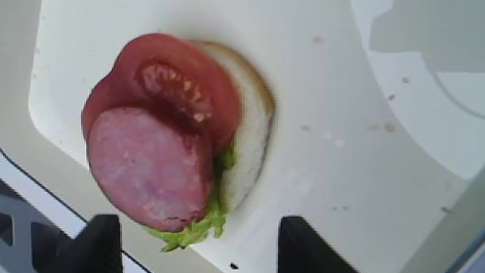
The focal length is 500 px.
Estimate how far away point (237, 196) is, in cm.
24.1
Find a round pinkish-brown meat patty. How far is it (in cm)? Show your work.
Location: (151, 165)
Edge pixels: (88, 140), (208, 196)
Apparent size = sqrt((208 - 88)^2 + (196 - 140)^2) = 132 px
Physical size: about 6.2 cm
Distance from the camera = focal length * physical size / apparent size = 500 * 6.2 / 132 = 23.5 cm
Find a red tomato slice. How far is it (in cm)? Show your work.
Location: (160, 73)
Edge pixels: (100, 82), (239, 99)
Apparent size = sqrt((239 - 100)^2 + (99 - 82)^2) = 140 px
Physical size: about 6.4 cm
Distance from the camera = focal length * physical size / apparent size = 500 * 6.4 / 140 = 22.9 cm
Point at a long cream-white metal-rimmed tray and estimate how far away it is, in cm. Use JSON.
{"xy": [374, 18], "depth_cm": 19.0}
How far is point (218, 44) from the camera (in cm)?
22.7
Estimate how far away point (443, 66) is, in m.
0.183
